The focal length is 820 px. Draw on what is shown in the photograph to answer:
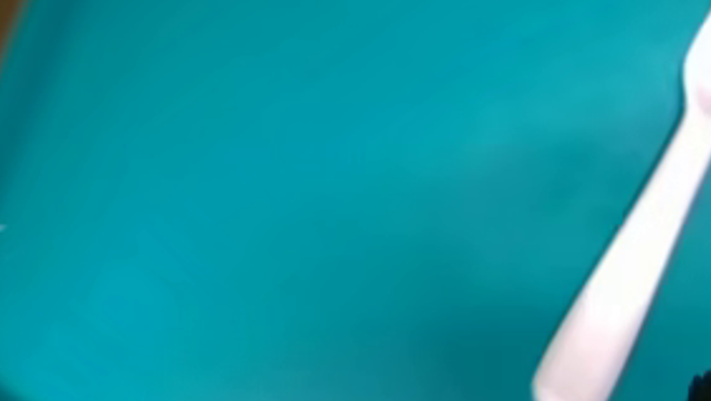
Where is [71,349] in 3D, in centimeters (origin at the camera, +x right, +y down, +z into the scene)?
(-11.4, 5.9, 32.7)

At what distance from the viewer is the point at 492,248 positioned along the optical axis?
278 millimetres

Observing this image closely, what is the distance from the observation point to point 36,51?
322 millimetres

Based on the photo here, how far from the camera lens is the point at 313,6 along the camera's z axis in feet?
0.967

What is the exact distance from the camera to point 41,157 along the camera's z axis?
329 millimetres

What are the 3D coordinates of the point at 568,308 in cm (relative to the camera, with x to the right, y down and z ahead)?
(6.7, 3.4, 27.1)

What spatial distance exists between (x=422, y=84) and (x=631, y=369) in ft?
0.368

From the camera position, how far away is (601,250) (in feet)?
0.881

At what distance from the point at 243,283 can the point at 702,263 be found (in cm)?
15.4

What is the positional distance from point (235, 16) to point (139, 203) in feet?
0.268

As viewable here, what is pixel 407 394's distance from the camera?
0.288 m

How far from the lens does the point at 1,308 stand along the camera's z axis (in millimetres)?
336

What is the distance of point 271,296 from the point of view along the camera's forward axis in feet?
0.989

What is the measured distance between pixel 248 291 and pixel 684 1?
178 mm

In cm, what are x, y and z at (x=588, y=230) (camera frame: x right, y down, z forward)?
(7.4, 0.9, 27.0)

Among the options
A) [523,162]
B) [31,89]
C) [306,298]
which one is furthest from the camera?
[31,89]

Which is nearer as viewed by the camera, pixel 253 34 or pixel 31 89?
pixel 253 34

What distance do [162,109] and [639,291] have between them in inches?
7.11

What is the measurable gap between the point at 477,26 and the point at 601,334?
0.106m

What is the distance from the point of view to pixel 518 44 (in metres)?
0.275

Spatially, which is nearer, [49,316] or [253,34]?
[253,34]

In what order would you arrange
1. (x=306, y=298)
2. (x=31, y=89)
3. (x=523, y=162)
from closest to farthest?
(x=523, y=162)
(x=306, y=298)
(x=31, y=89)
